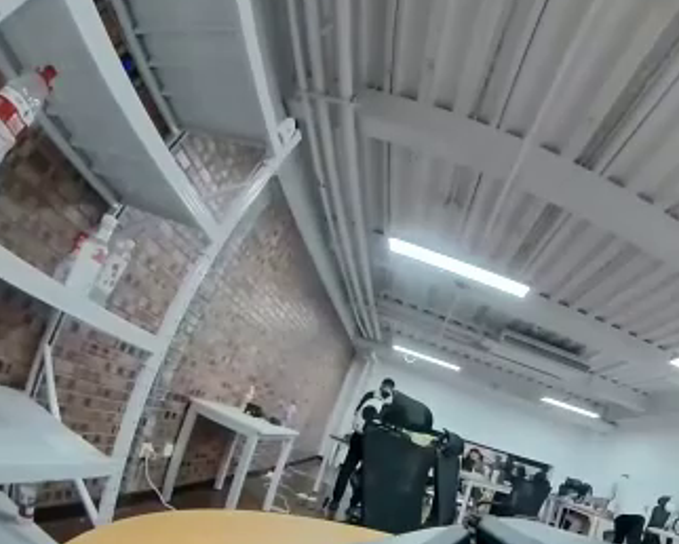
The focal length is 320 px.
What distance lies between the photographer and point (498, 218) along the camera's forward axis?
2363 millimetres

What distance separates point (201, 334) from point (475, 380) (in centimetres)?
321.7

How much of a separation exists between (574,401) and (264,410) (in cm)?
378.2

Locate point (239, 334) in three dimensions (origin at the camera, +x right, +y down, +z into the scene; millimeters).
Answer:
(-742, 423, 2442)

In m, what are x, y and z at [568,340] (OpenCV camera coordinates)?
(2.686, 0.701, 3.091)

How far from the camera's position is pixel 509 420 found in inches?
129.11

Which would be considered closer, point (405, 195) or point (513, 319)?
point (405, 195)

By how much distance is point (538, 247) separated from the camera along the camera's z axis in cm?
233.2

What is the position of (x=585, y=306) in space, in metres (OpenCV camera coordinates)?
(2.410, 0.216, 2.573)

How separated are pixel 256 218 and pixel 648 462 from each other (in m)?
5.21

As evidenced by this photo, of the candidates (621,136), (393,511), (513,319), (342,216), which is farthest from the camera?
(513,319)

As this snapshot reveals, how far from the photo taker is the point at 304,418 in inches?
157.20

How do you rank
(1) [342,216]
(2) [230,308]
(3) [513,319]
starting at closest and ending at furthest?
(2) [230,308] → (1) [342,216] → (3) [513,319]

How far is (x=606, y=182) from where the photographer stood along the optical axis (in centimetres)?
153.6

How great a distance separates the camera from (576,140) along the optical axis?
5.004 ft

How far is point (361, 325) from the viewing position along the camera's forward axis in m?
4.51

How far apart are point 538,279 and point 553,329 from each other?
0.62 meters

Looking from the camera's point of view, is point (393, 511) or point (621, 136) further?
point (621, 136)

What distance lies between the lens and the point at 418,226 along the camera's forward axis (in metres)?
2.96

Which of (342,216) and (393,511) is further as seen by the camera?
(342,216)

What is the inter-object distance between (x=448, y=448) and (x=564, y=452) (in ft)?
8.99

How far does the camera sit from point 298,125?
2.23m

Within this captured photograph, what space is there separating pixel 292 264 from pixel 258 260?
0.47m
